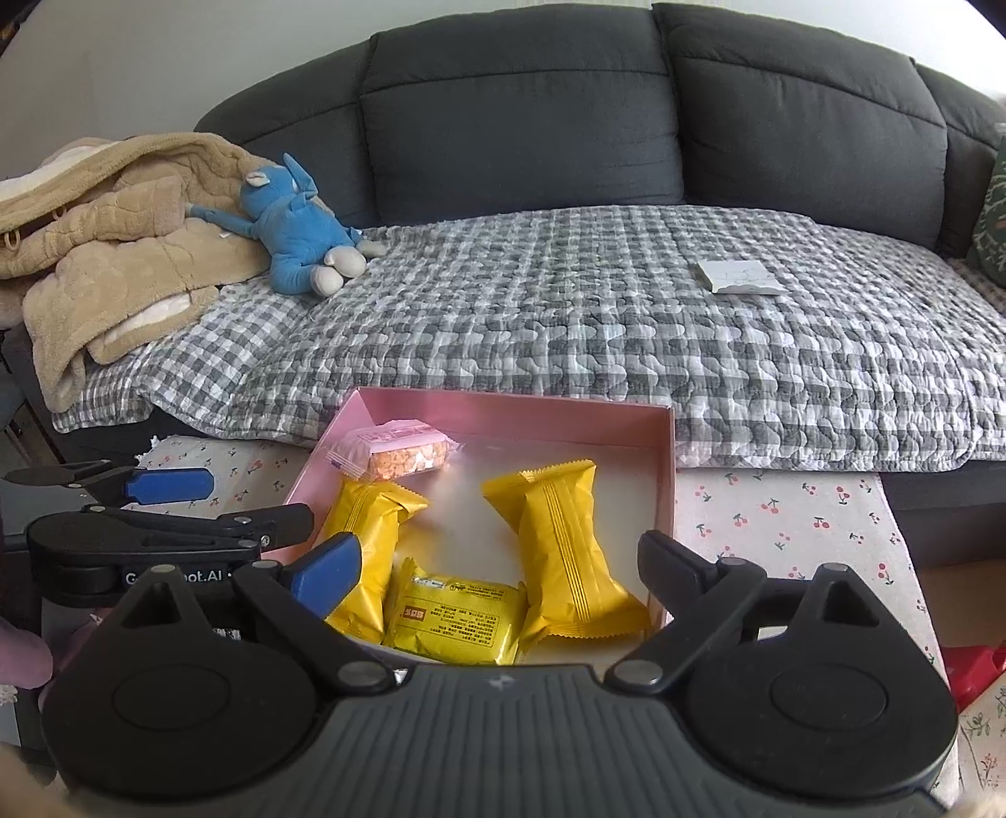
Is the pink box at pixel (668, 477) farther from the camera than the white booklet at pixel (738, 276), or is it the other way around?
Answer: white booklet
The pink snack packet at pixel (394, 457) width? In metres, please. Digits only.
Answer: 0.041
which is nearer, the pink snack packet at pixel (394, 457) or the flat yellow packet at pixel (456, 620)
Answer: flat yellow packet
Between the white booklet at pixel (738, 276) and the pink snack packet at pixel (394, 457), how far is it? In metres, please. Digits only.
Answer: 0.367
